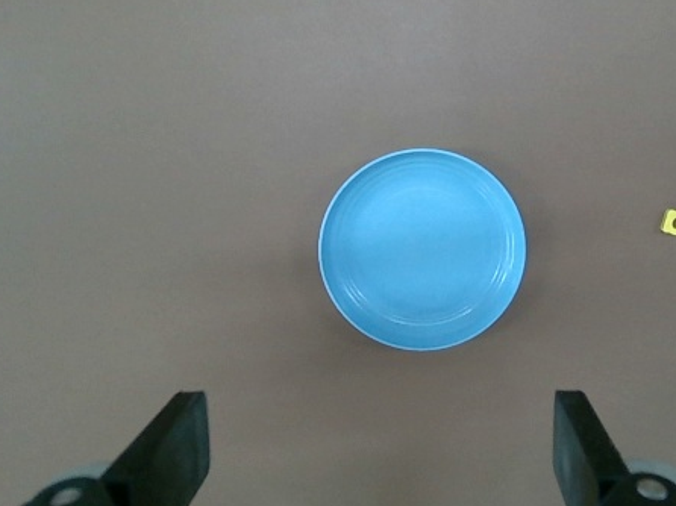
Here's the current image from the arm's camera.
the blue plate located at (423, 243) depth	22.7 inches.
the blue plate located at (423, 243) measured width	7.7 inches.
